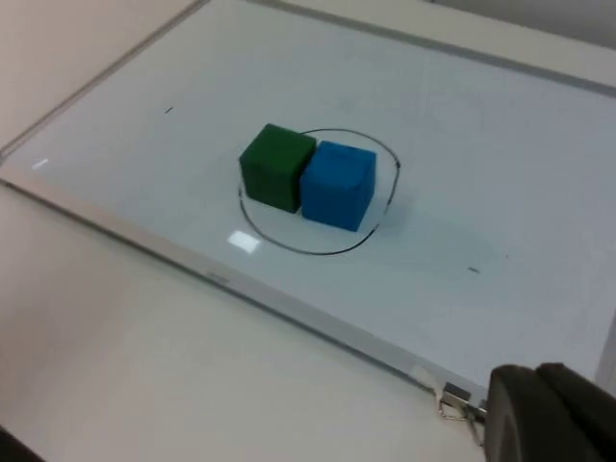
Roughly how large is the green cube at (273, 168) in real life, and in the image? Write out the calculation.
Real size ≈ 6.7 cm
Opposite edges: (263, 202), (286, 129)
Size in pixels = √((286 − 263)² + (202 − 129)²) = 77 px
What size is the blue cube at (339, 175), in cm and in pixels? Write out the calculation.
Real size ≈ 6.7 cm
Opposite edges: (327, 223), (347, 146)
Size in pixels = √((347 − 327)² + (223 − 146)²) = 80 px
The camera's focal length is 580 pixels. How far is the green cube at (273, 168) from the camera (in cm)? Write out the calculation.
Distance from the camera = focal length × real size / size in pixels = 580 × 6.7 / 77 = 50.5 cm
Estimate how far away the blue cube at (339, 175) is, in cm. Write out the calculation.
Distance from the camera = focal length × real size / size in pixels = 580 × 6.7 / 80 = 48.6 cm
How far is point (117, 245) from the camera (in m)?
0.511
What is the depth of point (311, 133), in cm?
58.3
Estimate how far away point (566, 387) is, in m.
0.106
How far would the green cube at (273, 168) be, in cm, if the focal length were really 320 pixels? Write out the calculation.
Distance from the camera = focal length × real size / size in pixels = 320 × 6.7 / 77 = 27.8 cm
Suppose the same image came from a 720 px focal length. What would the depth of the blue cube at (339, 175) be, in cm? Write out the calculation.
Distance from the camera = focal length × real size / size in pixels = 720 × 6.7 / 80 = 60.3 cm
